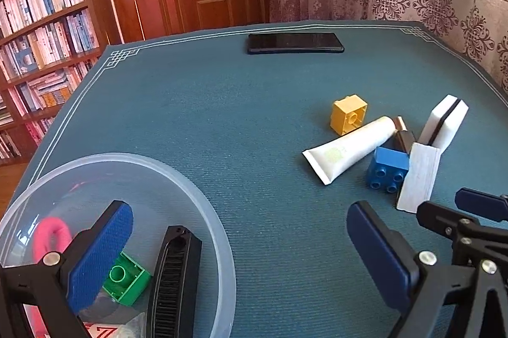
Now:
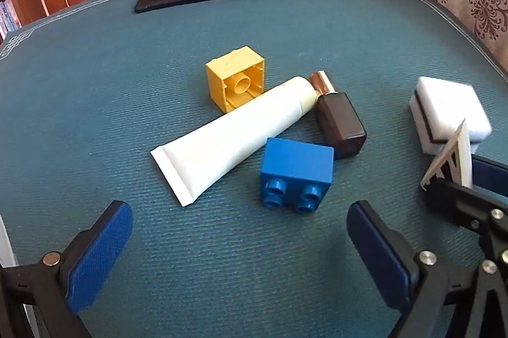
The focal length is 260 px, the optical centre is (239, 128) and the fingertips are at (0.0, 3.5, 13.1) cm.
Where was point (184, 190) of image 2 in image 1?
[325, 176]
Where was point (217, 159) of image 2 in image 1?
[344, 159]
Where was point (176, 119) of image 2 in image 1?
[309, 136]
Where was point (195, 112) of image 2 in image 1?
[321, 134]
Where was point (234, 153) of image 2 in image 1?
[353, 157]
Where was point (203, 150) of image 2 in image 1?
[336, 153]
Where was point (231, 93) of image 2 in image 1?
[347, 123]
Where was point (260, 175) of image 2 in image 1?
[369, 168]
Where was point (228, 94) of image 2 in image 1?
[345, 123]
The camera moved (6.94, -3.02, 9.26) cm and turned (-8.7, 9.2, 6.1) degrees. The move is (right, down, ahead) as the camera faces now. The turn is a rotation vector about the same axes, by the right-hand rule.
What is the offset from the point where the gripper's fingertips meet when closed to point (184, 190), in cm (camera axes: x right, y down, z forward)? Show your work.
Same point in image 1: (325, 176)
Lens distortion: too large to triangulate
Depth by eye ≈ 13.0 cm
Right of the camera = (x − centre x) × depth ÷ focal length = (184 − 239) × 13.0 ÷ 260 = -2.8 cm
Down from the camera = (y − centre y) × depth ÷ focal length = (190 − 128) × 13.0 ÷ 260 = 3.1 cm
From the fingertips = (right, down, depth) − fingertips = (-2.8, 3.1, 13.0) − (0.0, 3.5, 13.1) = (-2.8, -0.4, -0.1) cm
Would closing now pinch that exact spot? maybe
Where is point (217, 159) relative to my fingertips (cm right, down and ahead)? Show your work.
Same point in image 1: (344, 159)
Lens distortion: too large to triangulate
Depth by eye ≈ 13.7 cm
Right of the camera = (x − centre x) × depth ÷ focal length = (217 − 239) × 13.7 ÷ 260 = -1.2 cm
Down from the camera = (y − centre y) × depth ÷ focal length = (159 − 128) × 13.7 ÷ 260 = 1.6 cm
From the fingertips = (right, down, depth) − fingertips = (-1.2, 1.6, 13.7) − (0.0, 3.5, 13.1) = (-1.2, -1.9, 0.6) cm
Would closing now pinch that exact spot? maybe
